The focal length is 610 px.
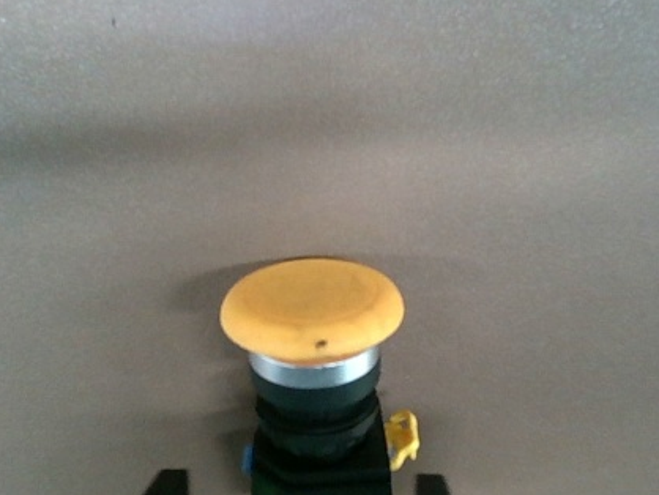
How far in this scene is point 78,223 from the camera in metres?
0.141

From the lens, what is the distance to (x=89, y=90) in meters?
0.132

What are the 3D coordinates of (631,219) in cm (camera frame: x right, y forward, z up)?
(7.2, 14.4, 0.6)

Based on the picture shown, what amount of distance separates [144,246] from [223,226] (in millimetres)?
19

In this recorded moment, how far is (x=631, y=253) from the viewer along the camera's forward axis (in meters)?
0.147

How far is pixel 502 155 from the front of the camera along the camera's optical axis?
13.8cm

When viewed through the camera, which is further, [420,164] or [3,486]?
[3,486]

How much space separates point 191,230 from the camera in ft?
0.467

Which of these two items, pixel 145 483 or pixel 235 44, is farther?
pixel 145 483

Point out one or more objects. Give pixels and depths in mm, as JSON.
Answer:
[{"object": "button", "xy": [311, 311], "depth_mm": 121}]

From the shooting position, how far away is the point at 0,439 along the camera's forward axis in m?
0.160

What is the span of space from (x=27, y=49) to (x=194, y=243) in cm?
5.2

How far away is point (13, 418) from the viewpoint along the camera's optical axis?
0.158m

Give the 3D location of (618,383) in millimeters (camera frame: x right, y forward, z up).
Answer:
(77, 159, -36)

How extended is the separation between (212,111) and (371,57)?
0.117 ft

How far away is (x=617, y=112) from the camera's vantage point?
13.6cm

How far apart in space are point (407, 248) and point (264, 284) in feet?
0.119

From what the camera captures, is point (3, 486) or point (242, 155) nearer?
point (242, 155)
